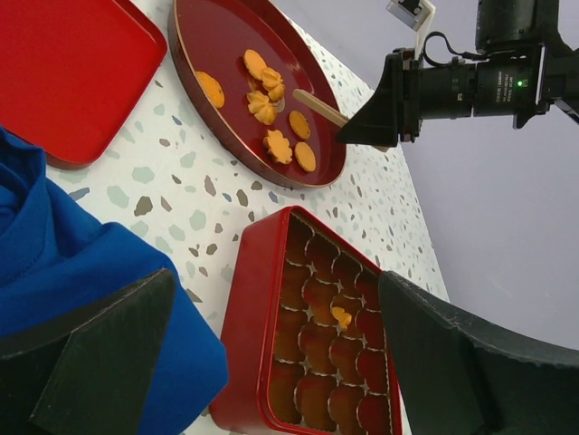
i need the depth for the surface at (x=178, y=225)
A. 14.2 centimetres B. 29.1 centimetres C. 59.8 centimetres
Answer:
B. 29.1 centimetres
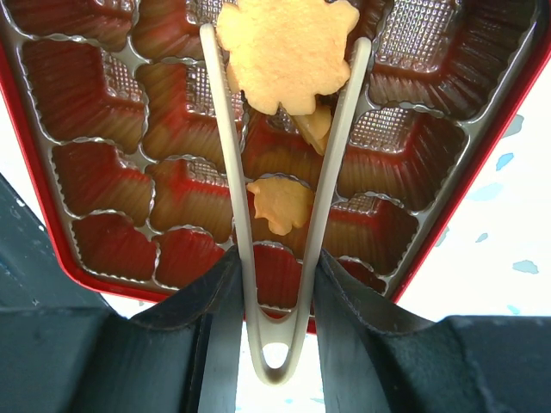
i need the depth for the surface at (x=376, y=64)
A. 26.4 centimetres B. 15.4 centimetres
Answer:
B. 15.4 centimetres
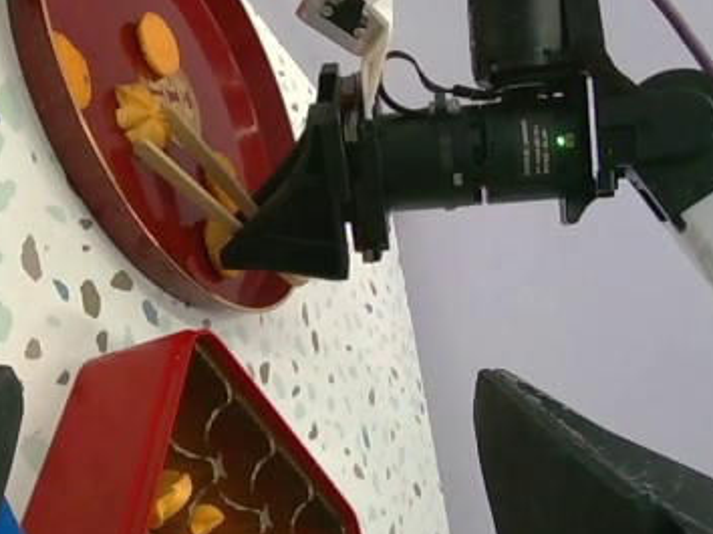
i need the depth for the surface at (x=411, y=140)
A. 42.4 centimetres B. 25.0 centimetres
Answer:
A. 42.4 centimetres
